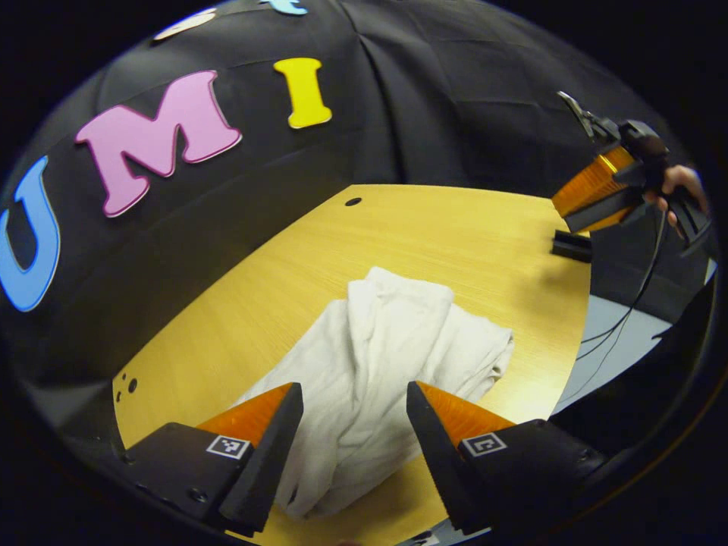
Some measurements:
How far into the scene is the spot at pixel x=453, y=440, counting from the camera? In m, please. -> 0.068 m
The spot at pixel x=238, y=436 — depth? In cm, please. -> 6.5 cm
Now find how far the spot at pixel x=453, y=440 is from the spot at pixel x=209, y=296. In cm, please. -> 60.6 cm
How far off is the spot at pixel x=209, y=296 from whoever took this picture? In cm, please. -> 50.9 cm
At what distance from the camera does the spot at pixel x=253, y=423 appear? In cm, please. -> 7.8 cm
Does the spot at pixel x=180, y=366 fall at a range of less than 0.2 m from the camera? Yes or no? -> No
